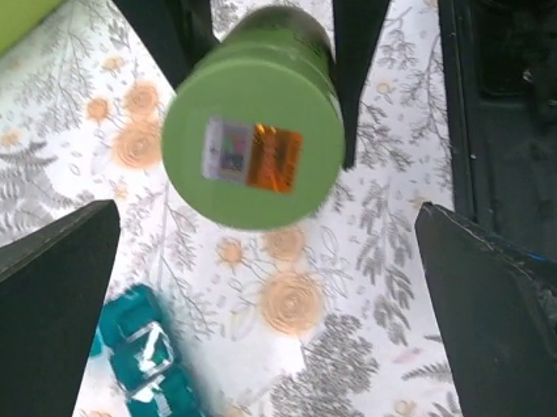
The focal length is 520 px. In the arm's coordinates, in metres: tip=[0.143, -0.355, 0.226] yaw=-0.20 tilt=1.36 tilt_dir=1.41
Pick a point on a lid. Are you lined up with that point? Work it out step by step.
Lid: at (252, 147)
Where the gripper would land, going straight down: (268, 215)
Offset right in the picture ≈ -0.001 m
Offset up in the picture ≈ 0.012 m
Picture right, in the arm's axes = (cos(yaw), sin(yaw)) = (cos(-0.20), sin(-0.20)) = (0.980, -0.199)
Picture up, in the arm's axes = (-sin(yaw), cos(yaw)) = (0.199, 0.980)
Move = offset right · picture right + offset up · picture up = -0.001 · (0.980, -0.199) + 0.012 · (0.199, 0.980) = (0.001, 0.012) m
New position = tip + move = (0.143, -0.355) + (0.001, 0.012) = (0.144, -0.343) m
Length of the move = √(0.001² + 0.012²) = 0.012 m
Lined up (within 0.02 m)? 0.012 < 0.02, so yes
